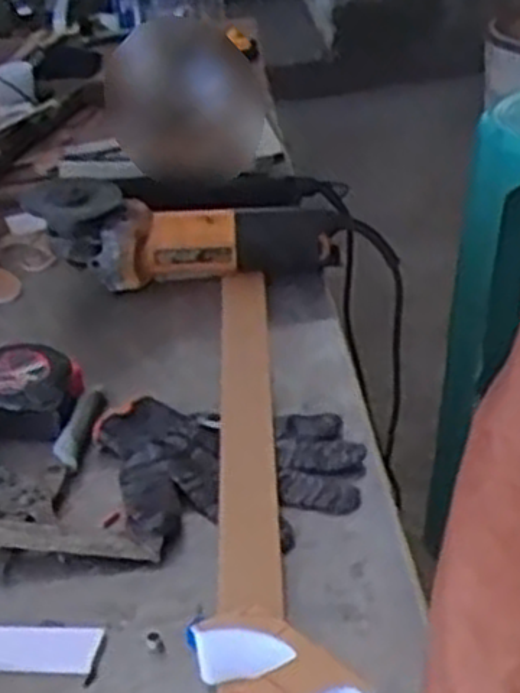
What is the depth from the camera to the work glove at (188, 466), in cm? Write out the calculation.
Opposite edges: (95, 442), (365, 468)
Actual span across the line of sight ≈ 18.9 cm
Span in pixels = √((365 - 95)² + (468 - 442)²) = 271 px
Focal length ≈ 1080 px
Distance = focal length · actual span / span in pixels = 1080 · 18.9 / 271 = 75.3 cm
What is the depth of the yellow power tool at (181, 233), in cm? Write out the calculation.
Opposite edges: (39, 219), (345, 219)
Actual span across the line of sight ≈ 28.6 cm
Span in pixels = 345 - 39 = 306 px
Distance = focal length · actual span / span in pixels = 1080 · 28.6 / 306 = 100.9 cm
